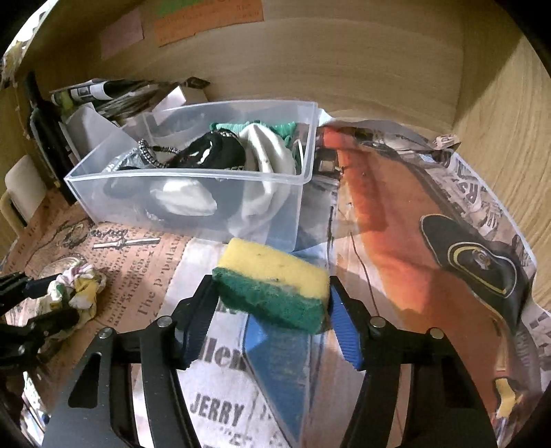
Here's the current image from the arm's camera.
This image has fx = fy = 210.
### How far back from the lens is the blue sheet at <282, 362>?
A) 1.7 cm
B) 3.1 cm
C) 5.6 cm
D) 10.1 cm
D)

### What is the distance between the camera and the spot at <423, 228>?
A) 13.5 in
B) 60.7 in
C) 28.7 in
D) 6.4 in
D)

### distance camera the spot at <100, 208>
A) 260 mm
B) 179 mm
B)

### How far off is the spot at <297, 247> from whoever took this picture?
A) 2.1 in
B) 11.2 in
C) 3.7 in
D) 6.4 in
D)

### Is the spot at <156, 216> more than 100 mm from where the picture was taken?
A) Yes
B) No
A)

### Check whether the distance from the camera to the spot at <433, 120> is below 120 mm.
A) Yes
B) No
B)

